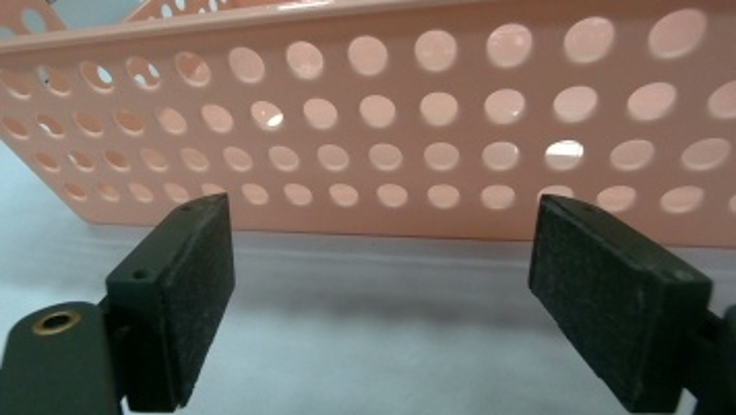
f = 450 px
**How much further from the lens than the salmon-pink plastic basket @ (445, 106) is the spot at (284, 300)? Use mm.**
35

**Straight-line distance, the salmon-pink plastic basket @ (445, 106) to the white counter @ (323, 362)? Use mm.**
76

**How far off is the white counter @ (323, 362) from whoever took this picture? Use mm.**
125

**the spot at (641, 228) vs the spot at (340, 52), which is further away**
spot at (641, 228)

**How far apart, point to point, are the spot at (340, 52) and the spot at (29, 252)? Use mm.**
160

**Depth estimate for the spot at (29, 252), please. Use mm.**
174

